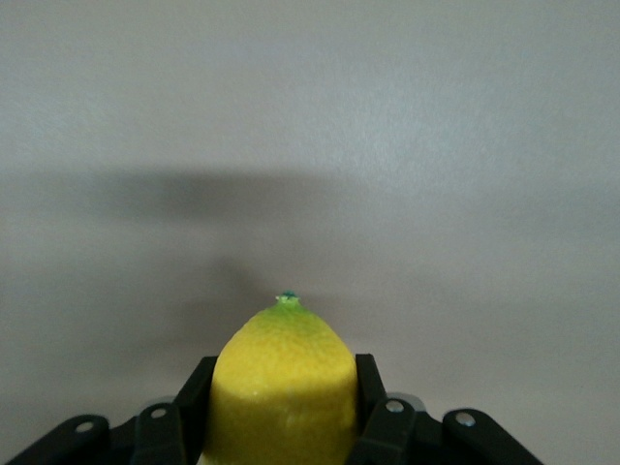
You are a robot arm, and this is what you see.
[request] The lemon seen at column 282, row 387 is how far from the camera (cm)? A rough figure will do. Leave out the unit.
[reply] 12
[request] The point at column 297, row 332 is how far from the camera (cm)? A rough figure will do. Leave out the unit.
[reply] 14
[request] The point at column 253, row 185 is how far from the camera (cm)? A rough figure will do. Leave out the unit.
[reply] 23
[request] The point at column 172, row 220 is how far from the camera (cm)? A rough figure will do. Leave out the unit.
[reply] 24
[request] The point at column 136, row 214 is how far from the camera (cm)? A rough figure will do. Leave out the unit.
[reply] 23
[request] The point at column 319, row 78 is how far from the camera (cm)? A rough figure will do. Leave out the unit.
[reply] 22
